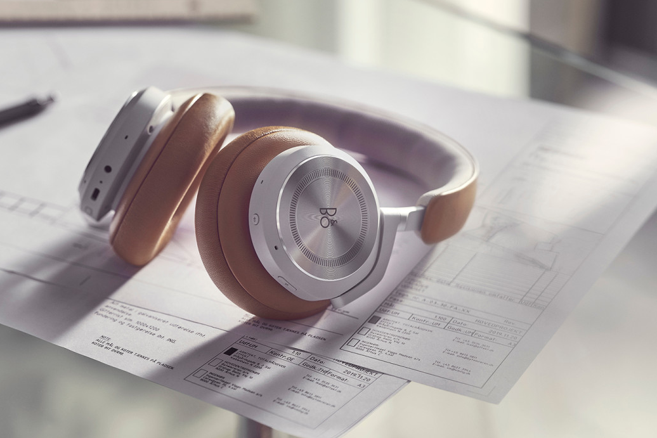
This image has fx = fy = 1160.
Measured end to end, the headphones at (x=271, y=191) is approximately 178 mm.
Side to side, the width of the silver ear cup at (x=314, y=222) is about 68 mm.
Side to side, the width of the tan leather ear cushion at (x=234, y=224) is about 79 mm.
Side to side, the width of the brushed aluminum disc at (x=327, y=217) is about 56 mm.
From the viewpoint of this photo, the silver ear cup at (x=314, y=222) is 520 mm away.
